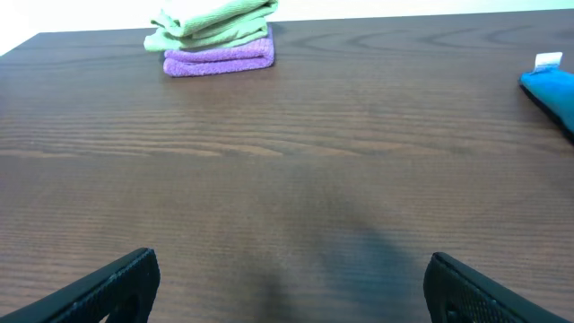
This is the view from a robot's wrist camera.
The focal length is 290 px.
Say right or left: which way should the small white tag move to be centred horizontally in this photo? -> left
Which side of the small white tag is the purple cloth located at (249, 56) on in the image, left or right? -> left
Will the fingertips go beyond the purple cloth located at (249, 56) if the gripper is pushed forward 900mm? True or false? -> true
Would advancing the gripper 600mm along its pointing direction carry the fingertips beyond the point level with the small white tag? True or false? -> true
